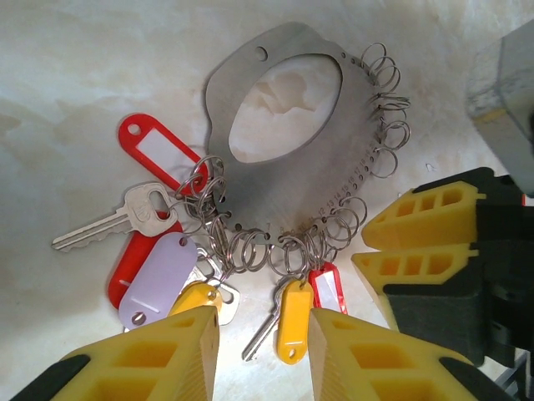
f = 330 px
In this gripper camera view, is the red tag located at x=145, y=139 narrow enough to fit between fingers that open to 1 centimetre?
No

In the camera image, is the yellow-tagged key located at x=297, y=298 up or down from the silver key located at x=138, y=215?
Down

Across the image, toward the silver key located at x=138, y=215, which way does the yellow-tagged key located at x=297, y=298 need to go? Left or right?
Left

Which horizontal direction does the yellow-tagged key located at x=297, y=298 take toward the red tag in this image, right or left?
Left

